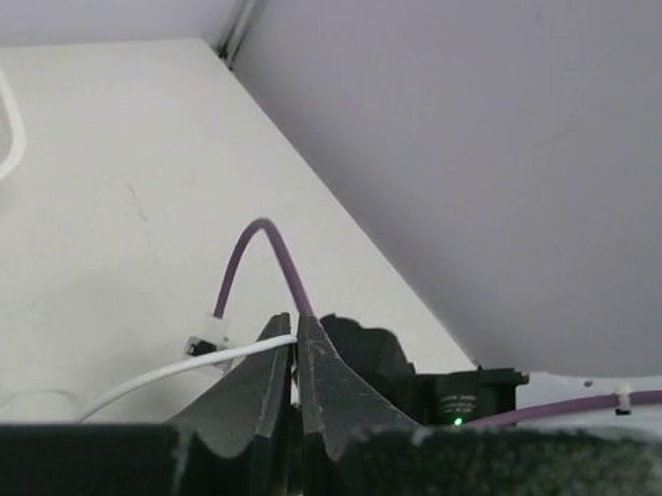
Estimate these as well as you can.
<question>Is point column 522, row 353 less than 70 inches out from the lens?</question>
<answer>yes</answer>
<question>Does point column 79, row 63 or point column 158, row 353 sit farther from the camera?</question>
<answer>point column 79, row 63</answer>
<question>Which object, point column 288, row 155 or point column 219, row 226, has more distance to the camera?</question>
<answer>point column 288, row 155</answer>
